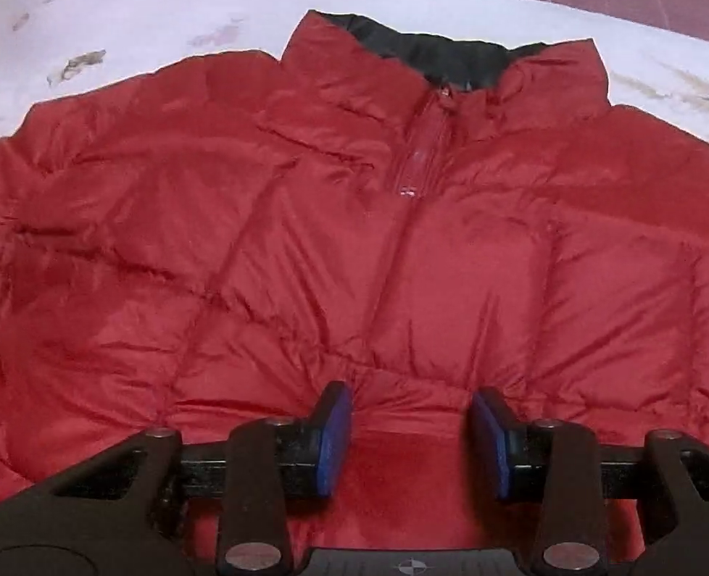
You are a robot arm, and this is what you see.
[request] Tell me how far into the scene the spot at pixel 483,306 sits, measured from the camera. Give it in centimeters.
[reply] Its depth is about 17 centimeters.
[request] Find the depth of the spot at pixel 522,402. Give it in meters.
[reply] Roughly 0.15 meters.
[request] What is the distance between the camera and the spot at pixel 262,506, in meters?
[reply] The camera is 0.07 meters from the spot at pixel 262,506.
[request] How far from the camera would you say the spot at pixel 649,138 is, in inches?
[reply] The spot at pixel 649,138 sits about 9 inches away.
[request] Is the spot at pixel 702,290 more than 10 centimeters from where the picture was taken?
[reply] Yes.
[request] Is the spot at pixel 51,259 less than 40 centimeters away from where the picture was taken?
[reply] Yes.
